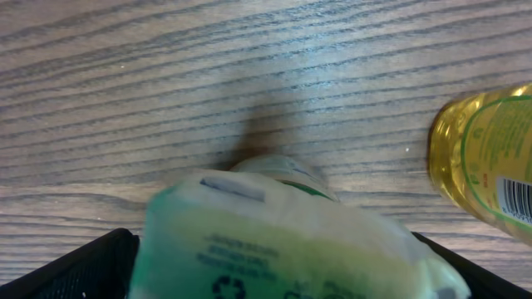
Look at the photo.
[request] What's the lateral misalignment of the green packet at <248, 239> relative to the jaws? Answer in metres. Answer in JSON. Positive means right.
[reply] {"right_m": -0.003}
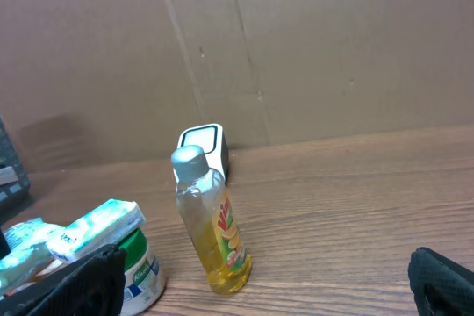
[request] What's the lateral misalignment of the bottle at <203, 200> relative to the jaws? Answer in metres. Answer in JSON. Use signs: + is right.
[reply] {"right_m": -0.066}
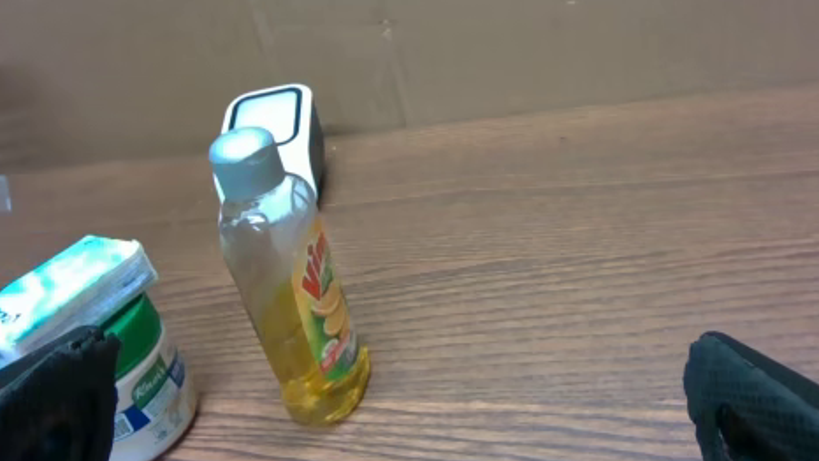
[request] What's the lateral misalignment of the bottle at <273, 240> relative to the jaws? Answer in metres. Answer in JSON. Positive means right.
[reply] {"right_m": -0.066}
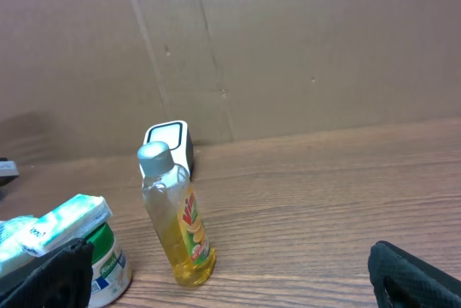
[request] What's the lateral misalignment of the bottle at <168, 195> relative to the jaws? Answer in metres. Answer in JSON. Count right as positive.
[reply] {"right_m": -0.066}
